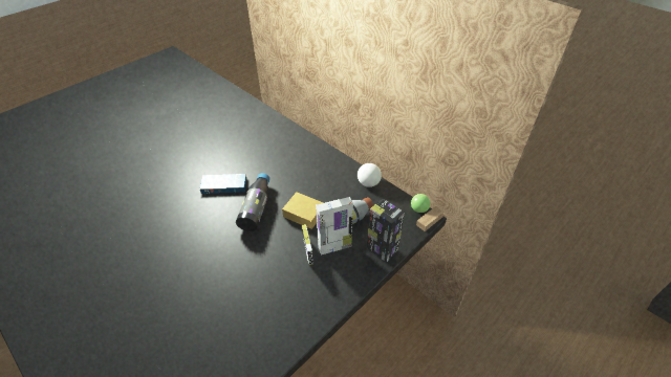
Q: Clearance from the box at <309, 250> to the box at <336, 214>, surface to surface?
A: 0.7 inches
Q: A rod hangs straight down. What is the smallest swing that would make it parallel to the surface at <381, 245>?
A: 0 deg
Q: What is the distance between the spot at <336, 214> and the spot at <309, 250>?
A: 3.7 inches
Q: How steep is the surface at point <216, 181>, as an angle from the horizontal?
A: 0 deg
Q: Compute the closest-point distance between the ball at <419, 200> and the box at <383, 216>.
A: 4.2 inches
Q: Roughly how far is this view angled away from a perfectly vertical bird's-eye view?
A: 44 deg
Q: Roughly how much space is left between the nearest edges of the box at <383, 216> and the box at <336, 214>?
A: 1.3 inches
